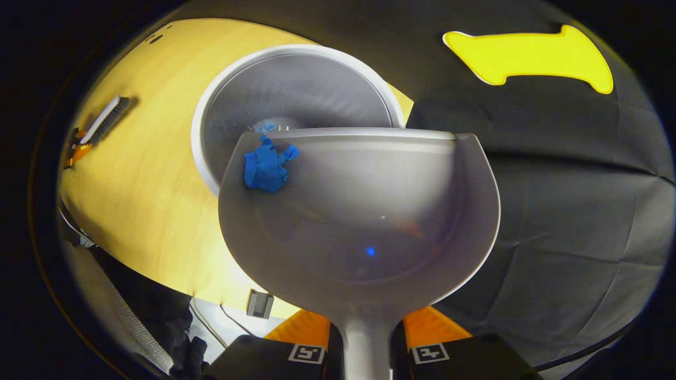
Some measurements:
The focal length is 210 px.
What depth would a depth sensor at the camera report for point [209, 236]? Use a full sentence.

Point [209, 236] lies at roughly 0.34 m from the camera.

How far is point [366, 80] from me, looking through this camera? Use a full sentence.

The depth of point [366, 80] is 0.21 m.

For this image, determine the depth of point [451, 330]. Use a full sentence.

The distance between the lens and point [451, 330] is 0.07 m.

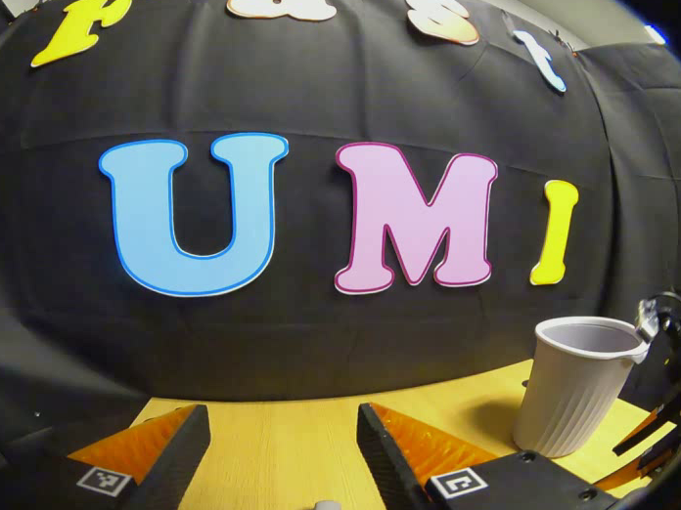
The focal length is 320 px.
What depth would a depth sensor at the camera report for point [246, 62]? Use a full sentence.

Point [246, 62] lies at roughly 0.40 m from the camera.

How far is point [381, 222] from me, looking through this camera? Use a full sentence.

The depth of point [381, 222] is 0.47 m.

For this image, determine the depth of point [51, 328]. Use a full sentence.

The distance between the lens and point [51, 328] is 0.36 m.

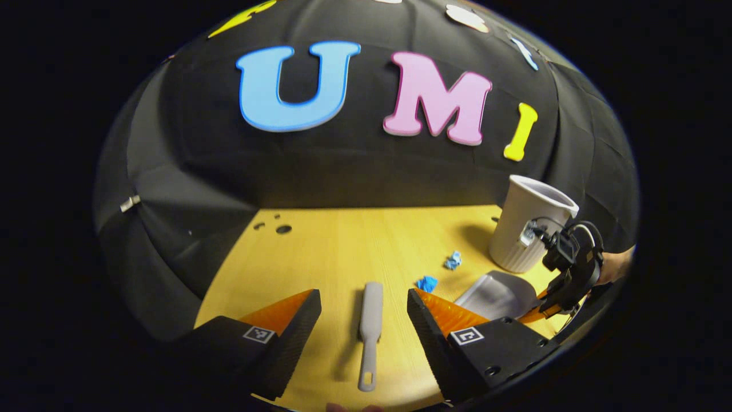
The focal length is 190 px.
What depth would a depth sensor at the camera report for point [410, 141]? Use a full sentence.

Point [410, 141] lies at roughly 0.41 m from the camera.

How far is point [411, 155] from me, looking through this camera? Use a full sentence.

The depth of point [411, 155] is 0.44 m.

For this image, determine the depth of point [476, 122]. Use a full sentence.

The distance between the lens and point [476, 122] is 0.38 m.

